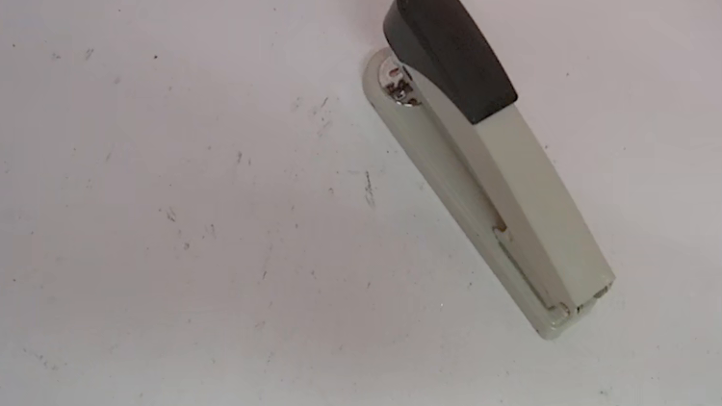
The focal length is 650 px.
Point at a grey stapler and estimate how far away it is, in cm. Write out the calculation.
Pixel: (435, 82)
Edges: (388, 12), (589, 306)
Size in pixels = sqrt((589 - 388)^2 + (306 - 12)^2) = 356 px
True size ≈ 13.8 cm
Depth = focal length * true size / size in pixels = 650 * 13.8 / 356 = 25.2 cm
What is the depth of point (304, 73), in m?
0.307
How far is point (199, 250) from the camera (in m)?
0.267
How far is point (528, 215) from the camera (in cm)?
25.6
